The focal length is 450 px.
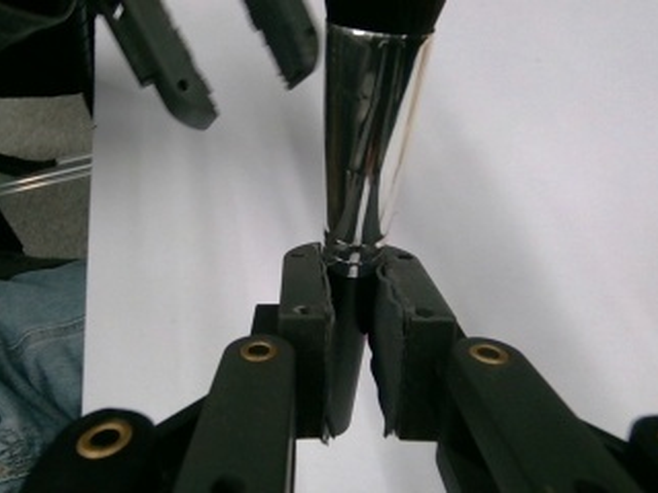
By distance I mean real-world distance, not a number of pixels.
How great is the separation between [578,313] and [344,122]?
174 millimetres

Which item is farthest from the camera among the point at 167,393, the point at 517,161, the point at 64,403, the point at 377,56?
the point at 64,403

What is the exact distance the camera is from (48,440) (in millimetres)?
270

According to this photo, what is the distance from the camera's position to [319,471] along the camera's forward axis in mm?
175

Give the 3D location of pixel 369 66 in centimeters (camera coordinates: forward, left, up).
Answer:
(6.9, -0.6, 2.8)

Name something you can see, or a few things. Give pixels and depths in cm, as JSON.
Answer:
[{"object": "brush", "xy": [371, 155], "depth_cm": 7.9}]

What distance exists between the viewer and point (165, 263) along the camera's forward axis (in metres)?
0.233

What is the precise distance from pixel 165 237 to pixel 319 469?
0.144m

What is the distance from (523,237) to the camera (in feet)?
0.742

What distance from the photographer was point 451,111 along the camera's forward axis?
0.913 ft

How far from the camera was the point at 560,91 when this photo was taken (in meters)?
0.281

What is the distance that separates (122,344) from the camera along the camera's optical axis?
0.690ft

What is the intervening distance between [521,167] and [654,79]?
11.2 cm

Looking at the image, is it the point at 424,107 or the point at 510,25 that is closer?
the point at 424,107

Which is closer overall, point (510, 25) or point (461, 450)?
point (461, 450)

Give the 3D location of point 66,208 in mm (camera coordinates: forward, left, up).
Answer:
(1073, 657, 96)

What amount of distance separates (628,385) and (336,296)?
0.153 meters

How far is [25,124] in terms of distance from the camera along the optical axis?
1.262 m
